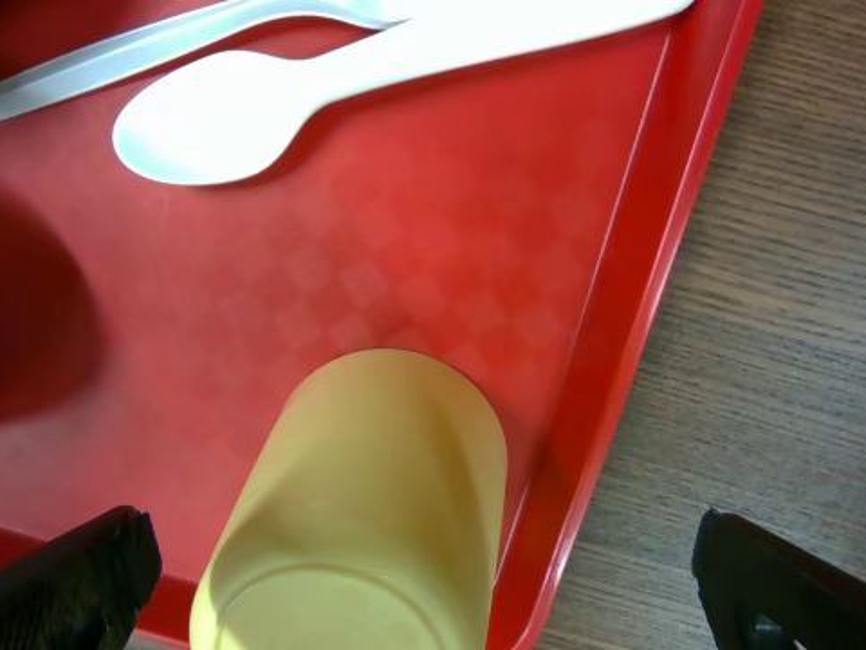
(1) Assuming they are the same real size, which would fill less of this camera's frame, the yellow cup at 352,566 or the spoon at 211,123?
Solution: the spoon
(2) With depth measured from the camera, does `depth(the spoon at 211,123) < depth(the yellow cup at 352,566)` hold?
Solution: no
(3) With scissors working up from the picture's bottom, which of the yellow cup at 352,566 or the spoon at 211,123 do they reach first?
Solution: the yellow cup
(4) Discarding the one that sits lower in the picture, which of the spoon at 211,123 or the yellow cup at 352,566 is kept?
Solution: the spoon
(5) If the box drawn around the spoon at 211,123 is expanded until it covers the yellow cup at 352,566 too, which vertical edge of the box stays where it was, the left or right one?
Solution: left
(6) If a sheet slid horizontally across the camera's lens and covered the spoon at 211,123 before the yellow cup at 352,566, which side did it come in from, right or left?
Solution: left
